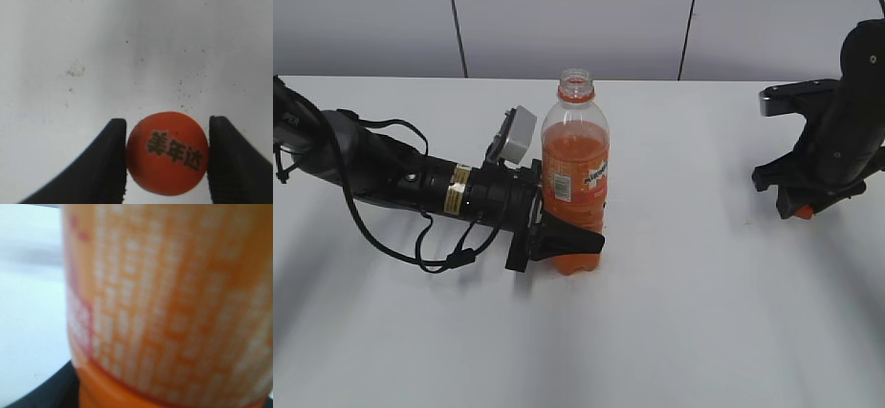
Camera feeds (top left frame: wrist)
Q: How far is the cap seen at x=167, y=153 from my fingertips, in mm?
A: 18
